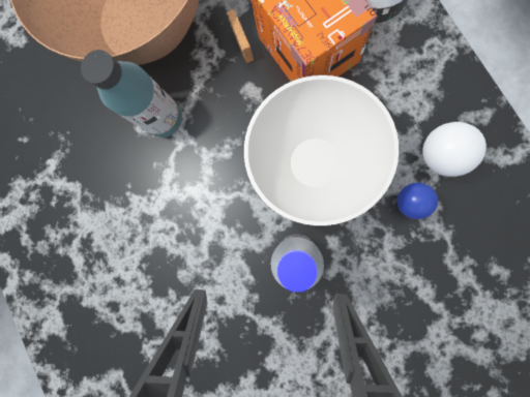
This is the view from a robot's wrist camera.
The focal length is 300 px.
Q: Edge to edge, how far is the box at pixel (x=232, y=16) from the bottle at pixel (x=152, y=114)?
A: 101mm.
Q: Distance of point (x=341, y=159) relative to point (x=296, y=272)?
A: 178mm.
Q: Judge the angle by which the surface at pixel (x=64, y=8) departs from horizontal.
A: 60°.
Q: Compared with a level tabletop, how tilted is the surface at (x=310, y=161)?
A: 0°.
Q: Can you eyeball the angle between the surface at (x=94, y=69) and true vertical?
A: 90°.
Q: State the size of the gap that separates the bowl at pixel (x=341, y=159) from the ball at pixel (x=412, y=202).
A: 37mm.
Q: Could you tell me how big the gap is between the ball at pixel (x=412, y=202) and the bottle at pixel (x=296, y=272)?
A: 100mm.
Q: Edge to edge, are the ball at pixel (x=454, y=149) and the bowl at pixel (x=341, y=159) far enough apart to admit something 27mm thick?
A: Yes.
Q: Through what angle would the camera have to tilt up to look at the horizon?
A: 82°.
